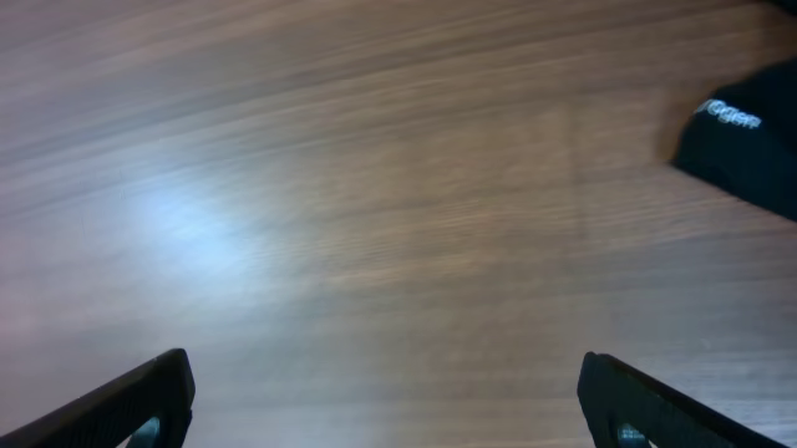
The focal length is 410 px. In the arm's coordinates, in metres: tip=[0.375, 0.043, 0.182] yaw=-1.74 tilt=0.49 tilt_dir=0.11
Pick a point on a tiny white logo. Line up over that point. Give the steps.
Tiny white logo: pixel (729, 113)
Spot straight below the gripper: (434, 284)
Error right in the picture: about 0.174 m
Error up in the picture: about 0.107 m
Picture right, in the arm's axes = (cos(yaw), sin(yaw)) = (cos(-1.74), sin(-1.74)) = (-0.168, -0.986)
Picture up, in the arm's axes = (-sin(yaw), cos(yaw)) = (0.986, -0.168)
Move = error right * picture right + error up * picture up = 0.174 * (-0.168, -0.986) + 0.107 * (0.986, -0.168) = (0.076, -0.190) m
Goal = tip + move = (0.375, 0.043) + (0.076, -0.190) = (0.451, -0.147) m
Length of the move = sqrt(0.076^2 + (-0.190)^2) = 0.205 m
Lined up already (within 0.02 m)? 0.205 >= 0.02, so no
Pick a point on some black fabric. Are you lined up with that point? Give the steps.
Black fabric: pixel (737, 151)
Spot straight below the gripper: (434, 284)
Error right in the picture: about 0.181 m
Error up in the picture: about 0.086 m
Picture right, in the arm's axes = (cos(yaw), sin(yaw)) = (cos(-1.74), sin(-1.74)) = (-0.168, -0.986)
Picture up, in the arm's axes = (-sin(yaw), cos(yaw)) = (0.986, -0.168)
Move = error right * picture right + error up * picture up = 0.181 * (-0.168, -0.986) + 0.086 * (0.986, -0.168) = (0.054, -0.193) m
Goal = tip + move = (0.375, 0.043) + (0.054, -0.193) = (0.429, -0.150) m
Length of the move = sqrt(0.054^2 + (-0.193)^2) = 0.200 m
Lined up (within 0.02 m)? 0.200 >= 0.02, so no
